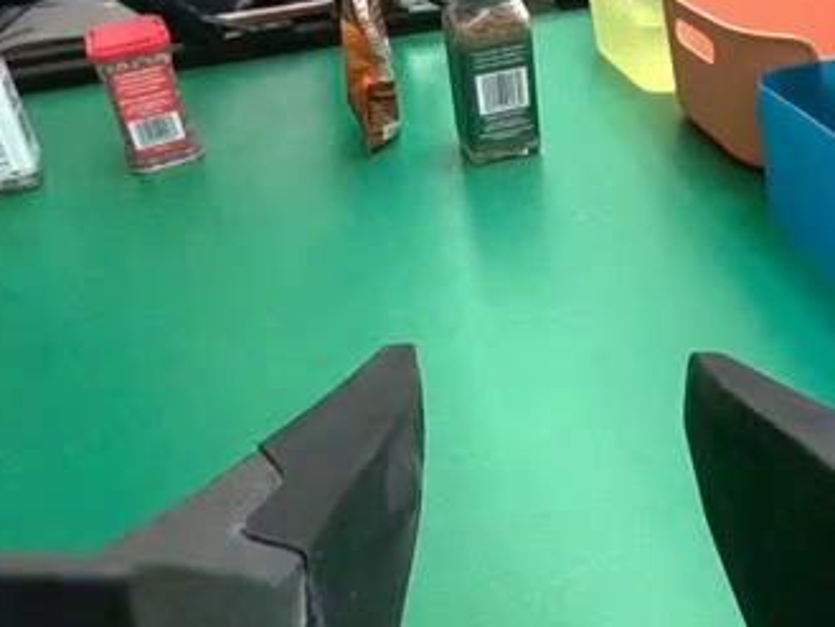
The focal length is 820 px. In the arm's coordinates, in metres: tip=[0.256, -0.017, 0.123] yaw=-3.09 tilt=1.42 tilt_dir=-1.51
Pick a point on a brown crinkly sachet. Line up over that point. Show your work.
Brown crinkly sachet: pixel (364, 44)
Spot straight below the gripper: below the image
Gap right in the image ≈ -0.083 m
Gap up in the image ≈ 0.381 m
Image right, in the arm's axes = (cos(yaw), sin(yaw)) = (cos(-3.09), sin(-3.09)) = (-0.999, -0.052)
Image up, in the arm's axes = (-sin(yaw), cos(yaw)) = (0.052, -0.999)
Move = gap right * image right + gap up * image up = -0.083 * (-0.999, -0.052) + 0.381 * (0.052, -0.999) = (0.103, -0.376) m
Goal = tip + move = (0.256, -0.017) + (0.103, -0.376) = (0.359, -0.393) m
Distance to move = sqrt(0.103^2 + (-0.376)^2) = 0.390 m
Already lined up (within 0.02 m)? 0.390 >= 0.02, so no
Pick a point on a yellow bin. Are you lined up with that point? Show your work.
Yellow bin: pixel (635, 21)
Spot straight below the gripper: below the image
Gap right in the image ≈ 0.082 m
Gap up in the image ≈ 0.435 m
Image right, in the arm's axes = (cos(yaw), sin(yaw)) = (cos(-3.09), sin(-3.09)) = (-0.999, -0.052)
Image up, in the arm's axes = (-sin(yaw), cos(yaw)) = (0.052, -0.999)
Move = gap right * image right + gap up * image up = 0.082 * (-0.999, -0.052) + 0.435 * (0.052, -0.999) = (-0.059, -0.439) m
Goal = tip + move = (0.256, -0.017) + (-0.059, -0.439) = (0.197, -0.456) m
Distance to move = sqrt((-0.059)^2 + (-0.439)^2) = 0.443 m
Lined up (within 0.02 m)? 0.443 >= 0.02, so no
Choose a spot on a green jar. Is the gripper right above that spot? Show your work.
Green jar: pixel (483, 16)
Spot straight below the gripper: below the image
Gap right in the image ≈ -0.012 m
Gap up in the image ≈ 0.349 m
Image right, in the arm's axes = (cos(yaw), sin(yaw)) = (cos(-3.09), sin(-3.09)) = (-0.999, -0.052)
Image up, in the arm's axes = (-sin(yaw), cos(yaw)) = (0.052, -0.999)
Move = gap right * image right + gap up * image up = -0.012 * (-0.999, -0.052) + 0.349 * (0.052, -0.999) = (0.030, -0.348) m
Goal = tip + move = (0.256, -0.017) + (0.030, -0.348) = (0.286, -0.365) m
Distance to move = sqrt(0.030^2 + (-0.348)^2) = 0.349 m
Lined up (within 0.02 m)? 0.349 >= 0.02, so no
